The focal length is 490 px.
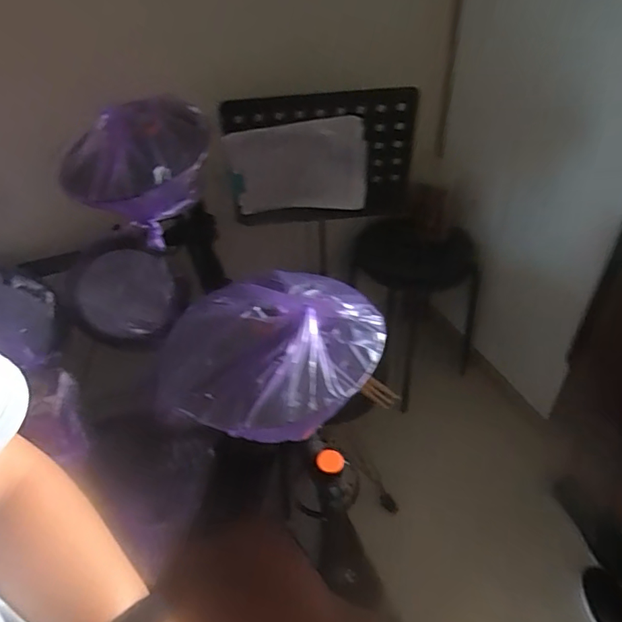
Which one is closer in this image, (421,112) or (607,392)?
(421,112)

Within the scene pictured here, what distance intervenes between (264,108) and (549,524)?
127.3cm

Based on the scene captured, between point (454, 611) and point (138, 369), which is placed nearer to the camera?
point (138, 369)

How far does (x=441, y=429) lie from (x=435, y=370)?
0.18 metres

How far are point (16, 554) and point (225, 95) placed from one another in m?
0.92

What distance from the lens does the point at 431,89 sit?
3.251ft

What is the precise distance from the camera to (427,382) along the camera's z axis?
1570mm

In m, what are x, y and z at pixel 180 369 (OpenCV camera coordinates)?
(-0.172, 0.076, 0.649)

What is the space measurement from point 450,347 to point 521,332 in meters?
0.22

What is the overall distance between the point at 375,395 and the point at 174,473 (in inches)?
17.87

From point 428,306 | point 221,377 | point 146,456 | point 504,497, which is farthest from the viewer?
point 428,306

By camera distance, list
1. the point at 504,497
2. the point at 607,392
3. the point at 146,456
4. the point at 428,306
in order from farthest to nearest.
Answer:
the point at 428,306
the point at 504,497
the point at 607,392
the point at 146,456

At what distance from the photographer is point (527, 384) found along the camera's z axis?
1.43 m

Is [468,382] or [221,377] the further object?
[468,382]

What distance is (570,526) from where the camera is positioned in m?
1.32

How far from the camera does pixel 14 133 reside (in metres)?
0.59

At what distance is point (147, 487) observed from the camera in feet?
3.28

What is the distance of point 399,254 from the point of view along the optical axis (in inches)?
46.83

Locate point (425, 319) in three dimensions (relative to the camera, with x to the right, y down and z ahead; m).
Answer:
(0.363, 0.024, 1.585)

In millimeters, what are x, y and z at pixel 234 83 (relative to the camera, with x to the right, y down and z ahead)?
(-153, -456, 959)

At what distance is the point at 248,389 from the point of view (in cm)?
59.2

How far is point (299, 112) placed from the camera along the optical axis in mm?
1025

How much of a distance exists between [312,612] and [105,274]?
78.8 cm
